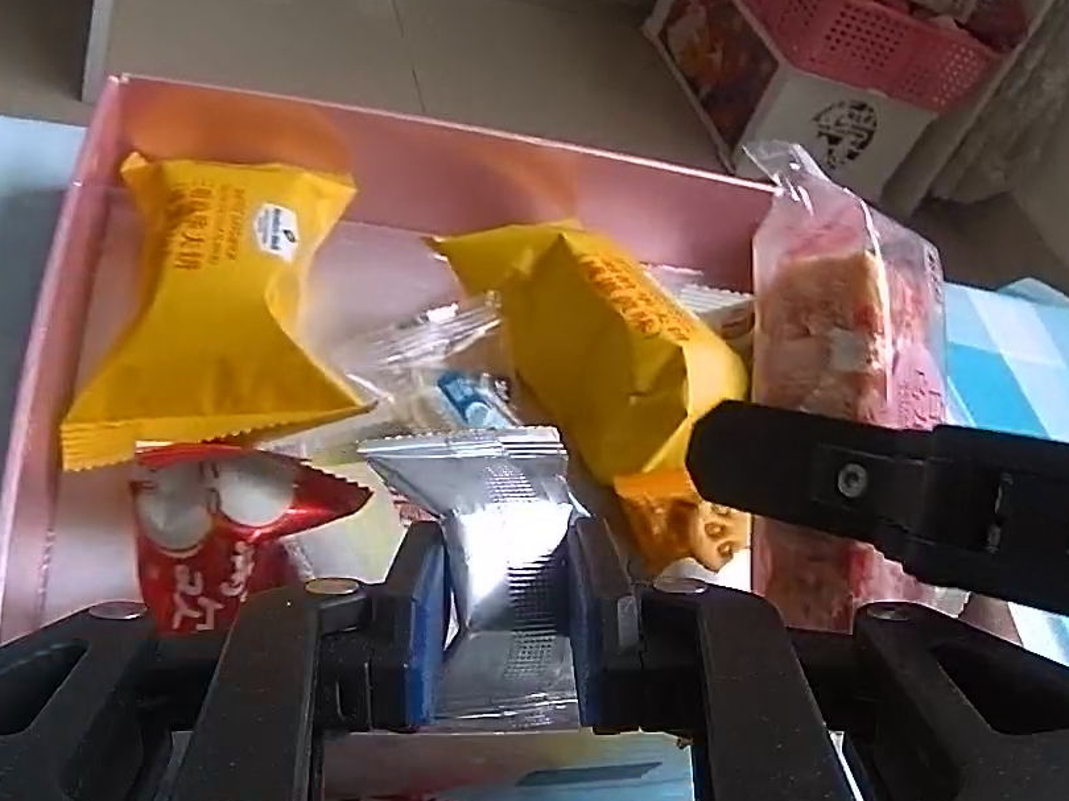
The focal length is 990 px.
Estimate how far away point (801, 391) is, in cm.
16.3
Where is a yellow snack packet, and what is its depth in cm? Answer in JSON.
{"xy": [620, 368], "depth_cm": 26.4}
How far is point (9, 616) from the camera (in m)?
0.165
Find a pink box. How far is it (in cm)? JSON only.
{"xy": [430, 177], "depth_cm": 32.5}
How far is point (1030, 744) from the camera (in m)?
0.065
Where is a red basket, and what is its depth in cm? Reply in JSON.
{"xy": [826, 28], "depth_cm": 97.8}
